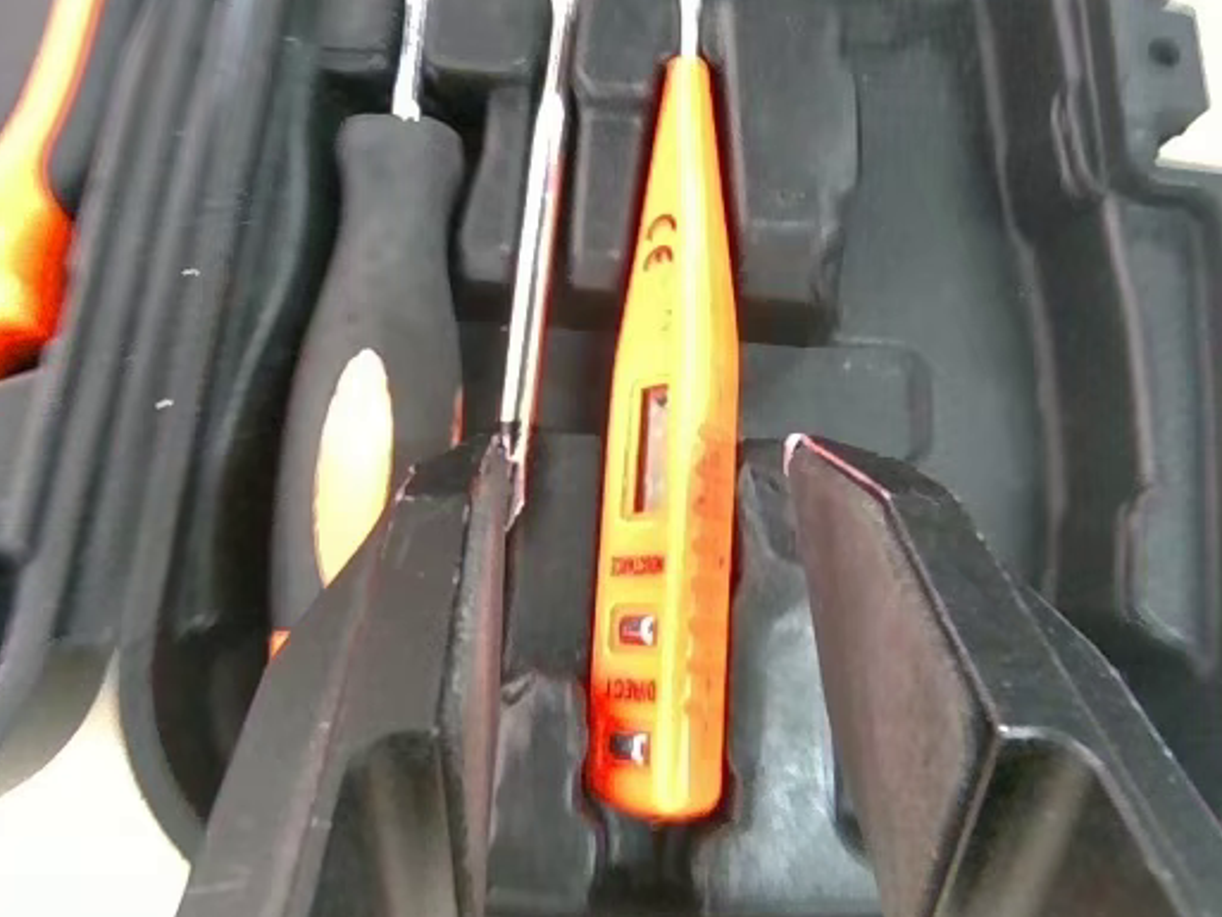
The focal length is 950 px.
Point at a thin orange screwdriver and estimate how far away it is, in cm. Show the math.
Position in the image: (670, 444)
Endpoints: (610, 404), (739, 410)
Span in the image = √((739 − 610)² + (410 − 404)²) = 129 px
Physical span ≈ 1.7 cm
Distance from the camera = focal length × physical span ÷ span in the image = 950 × 1.7 ÷ 129 = 12.5 cm
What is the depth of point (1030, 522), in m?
0.137
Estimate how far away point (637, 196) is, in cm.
13.8
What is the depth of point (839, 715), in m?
0.092
